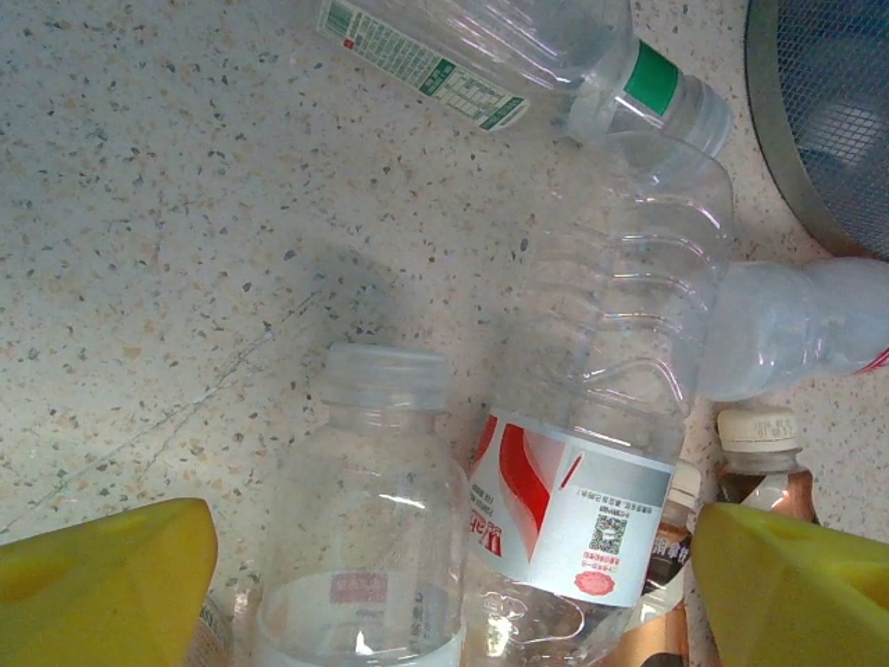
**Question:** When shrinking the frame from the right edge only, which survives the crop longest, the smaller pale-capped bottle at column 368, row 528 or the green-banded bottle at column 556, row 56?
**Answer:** the smaller pale-capped bottle

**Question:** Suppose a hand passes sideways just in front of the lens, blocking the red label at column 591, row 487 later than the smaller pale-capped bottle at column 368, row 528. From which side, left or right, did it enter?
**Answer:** left

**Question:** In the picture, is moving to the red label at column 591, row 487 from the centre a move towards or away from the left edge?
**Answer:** away from

